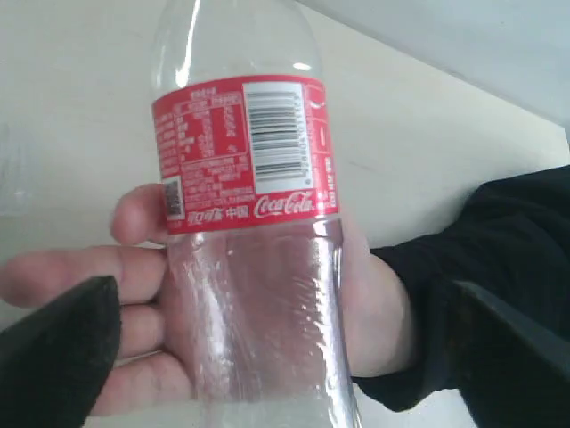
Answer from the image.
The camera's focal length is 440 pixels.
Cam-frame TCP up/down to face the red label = up
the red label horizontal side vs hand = left
